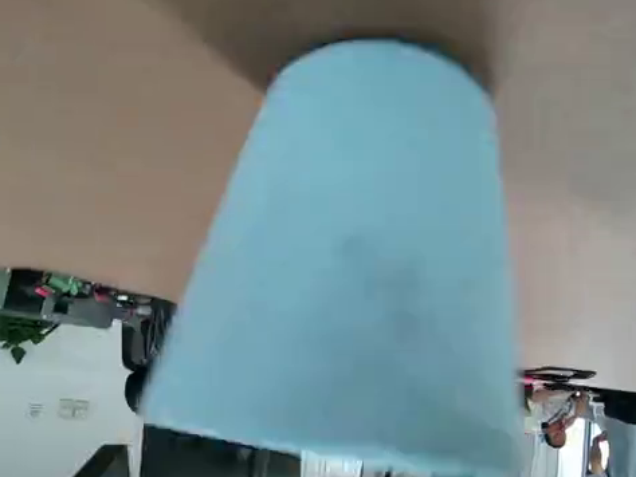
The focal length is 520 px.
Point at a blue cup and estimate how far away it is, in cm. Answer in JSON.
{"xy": [350, 280], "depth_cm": 8.3}
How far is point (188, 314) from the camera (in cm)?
9.3
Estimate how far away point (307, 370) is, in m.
0.08
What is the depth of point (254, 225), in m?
0.09
